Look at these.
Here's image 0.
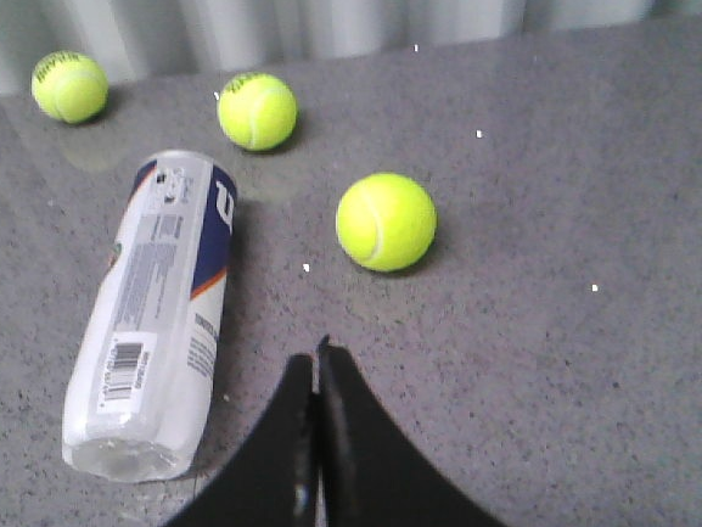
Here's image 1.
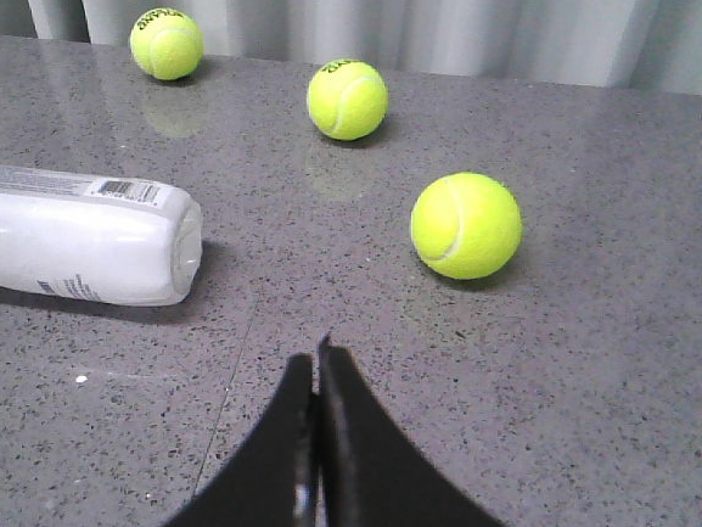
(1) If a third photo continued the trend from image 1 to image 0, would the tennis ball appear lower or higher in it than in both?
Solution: lower
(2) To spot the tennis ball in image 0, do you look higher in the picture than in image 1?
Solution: no
